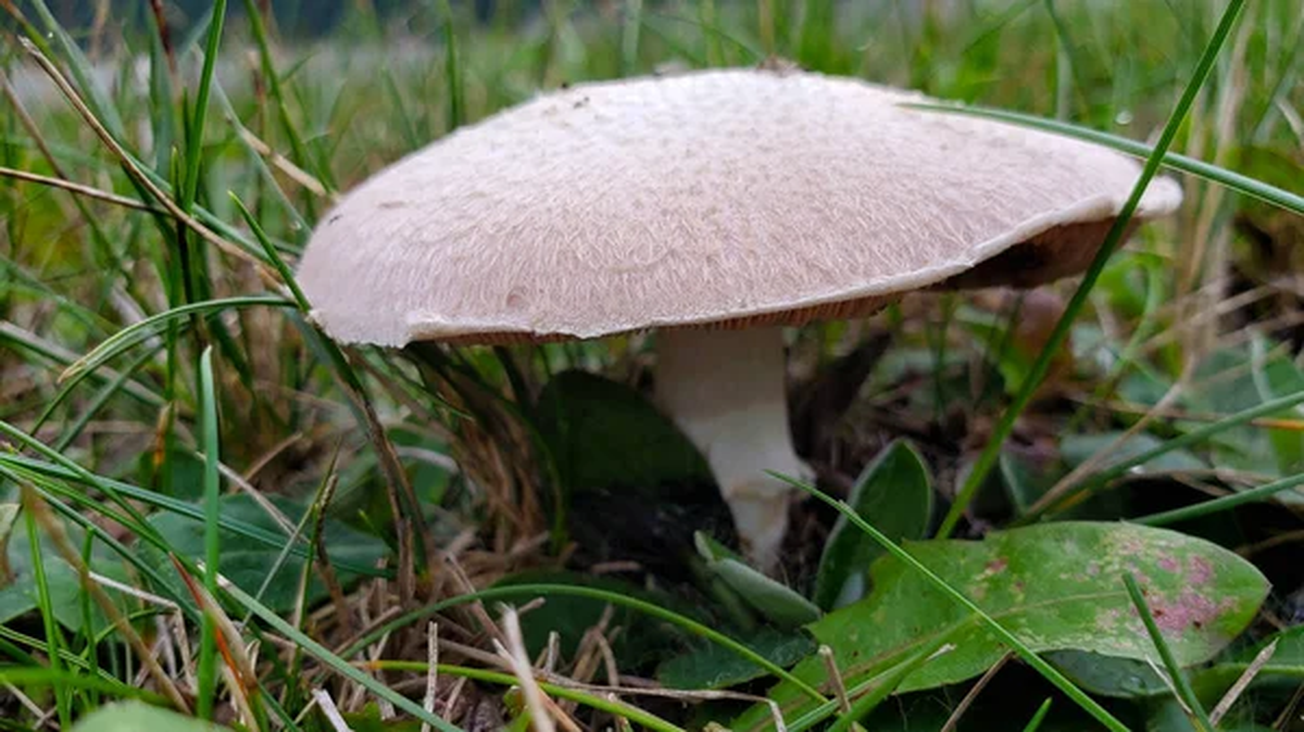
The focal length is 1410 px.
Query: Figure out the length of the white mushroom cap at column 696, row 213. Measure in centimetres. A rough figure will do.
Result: I'd put the white mushroom cap at column 696, row 213 at 9 cm.
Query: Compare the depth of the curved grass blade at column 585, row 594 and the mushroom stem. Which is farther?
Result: I'd go with the mushroom stem.
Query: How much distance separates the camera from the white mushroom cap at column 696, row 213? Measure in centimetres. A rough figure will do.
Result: 14 cm or so.
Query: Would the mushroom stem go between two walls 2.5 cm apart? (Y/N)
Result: Y
